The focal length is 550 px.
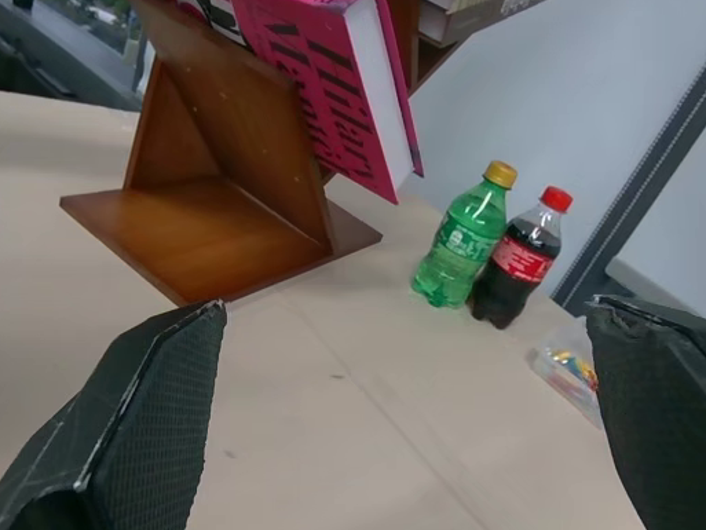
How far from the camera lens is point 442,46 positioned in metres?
0.437

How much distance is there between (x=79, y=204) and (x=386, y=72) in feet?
0.945

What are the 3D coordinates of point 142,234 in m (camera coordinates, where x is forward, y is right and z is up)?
(0.446, -0.175, 0.025)

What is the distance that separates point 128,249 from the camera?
16.64 inches

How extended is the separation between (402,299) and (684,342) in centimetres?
47.6

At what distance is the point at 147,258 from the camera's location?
42.4 cm

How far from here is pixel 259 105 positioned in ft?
1.272

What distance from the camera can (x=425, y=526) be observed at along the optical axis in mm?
320

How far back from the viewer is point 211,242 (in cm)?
47.4

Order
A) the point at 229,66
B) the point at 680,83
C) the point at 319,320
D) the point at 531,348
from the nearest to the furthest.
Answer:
the point at 229,66 < the point at 319,320 < the point at 531,348 < the point at 680,83

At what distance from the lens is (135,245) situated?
42.9 centimetres

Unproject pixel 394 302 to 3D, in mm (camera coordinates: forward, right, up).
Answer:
(537, 41, -37)

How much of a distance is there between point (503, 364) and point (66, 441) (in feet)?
1.634

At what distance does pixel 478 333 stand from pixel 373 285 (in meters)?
0.118

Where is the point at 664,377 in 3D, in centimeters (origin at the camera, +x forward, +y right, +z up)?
(7.4, 4.3, -1.6)

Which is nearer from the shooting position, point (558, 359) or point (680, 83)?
point (558, 359)

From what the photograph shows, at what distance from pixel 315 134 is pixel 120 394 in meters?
0.349

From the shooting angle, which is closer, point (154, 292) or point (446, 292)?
point (154, 292)

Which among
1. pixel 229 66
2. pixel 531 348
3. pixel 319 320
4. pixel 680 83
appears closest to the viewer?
pixel 229 66

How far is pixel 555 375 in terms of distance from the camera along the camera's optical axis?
0.515 m

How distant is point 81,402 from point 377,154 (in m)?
0.319

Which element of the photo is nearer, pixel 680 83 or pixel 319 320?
pixel 319 320

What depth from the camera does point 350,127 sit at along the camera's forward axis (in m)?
0.358
